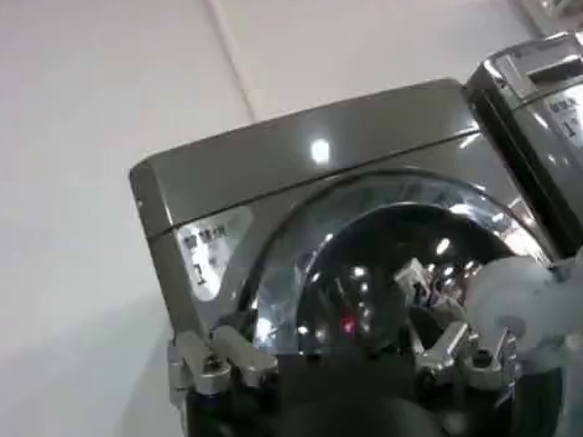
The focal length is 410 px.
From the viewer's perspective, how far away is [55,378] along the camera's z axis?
3.989 feet

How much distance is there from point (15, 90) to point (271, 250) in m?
1.45

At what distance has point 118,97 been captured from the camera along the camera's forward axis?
160.3 centimetres

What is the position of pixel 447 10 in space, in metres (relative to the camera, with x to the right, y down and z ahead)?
(0.810, -1.078, 2.068)

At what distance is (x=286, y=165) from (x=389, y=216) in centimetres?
19.0

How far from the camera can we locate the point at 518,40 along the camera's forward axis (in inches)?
81.16

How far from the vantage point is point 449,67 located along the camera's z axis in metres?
1.92

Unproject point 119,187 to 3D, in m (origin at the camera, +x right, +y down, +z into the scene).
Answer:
(-0.597, -0.107, 1.468)

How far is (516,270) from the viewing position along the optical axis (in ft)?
1.27

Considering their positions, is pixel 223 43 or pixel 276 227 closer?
pixel 276 227

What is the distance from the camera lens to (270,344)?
54.4cm

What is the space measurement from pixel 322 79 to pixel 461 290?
4.339 ft

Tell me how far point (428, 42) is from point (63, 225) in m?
1.77

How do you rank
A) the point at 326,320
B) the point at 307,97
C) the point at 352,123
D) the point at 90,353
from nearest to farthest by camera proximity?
the point at 326,320 < the point at 352,123 < the point at 90,353 < the point at 307,97

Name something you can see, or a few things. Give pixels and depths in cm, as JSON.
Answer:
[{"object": "door", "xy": [380, 263], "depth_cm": 68.2}]

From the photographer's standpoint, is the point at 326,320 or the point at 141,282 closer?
the point at 326,320

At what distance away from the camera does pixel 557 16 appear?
6.506 feet

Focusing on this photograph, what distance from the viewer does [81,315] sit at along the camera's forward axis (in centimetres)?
129.1
